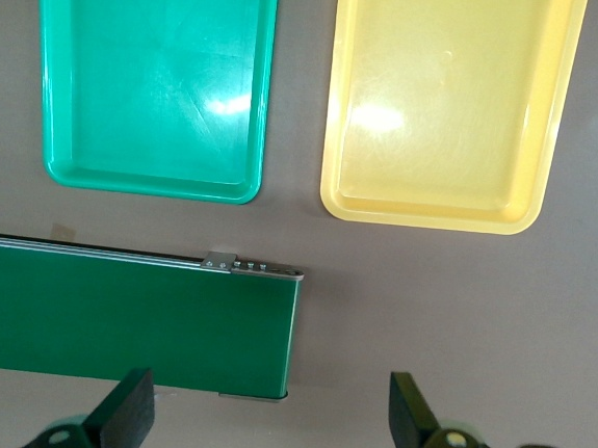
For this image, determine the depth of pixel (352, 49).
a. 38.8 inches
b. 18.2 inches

b.

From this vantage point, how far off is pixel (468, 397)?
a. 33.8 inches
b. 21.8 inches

b.

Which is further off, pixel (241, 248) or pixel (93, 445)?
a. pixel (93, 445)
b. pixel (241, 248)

b.

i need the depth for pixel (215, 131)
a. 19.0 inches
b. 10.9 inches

a.

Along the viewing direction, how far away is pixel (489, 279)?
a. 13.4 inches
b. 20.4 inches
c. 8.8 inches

b.

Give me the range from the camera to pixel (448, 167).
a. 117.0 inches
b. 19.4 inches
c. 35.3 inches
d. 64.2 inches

b.

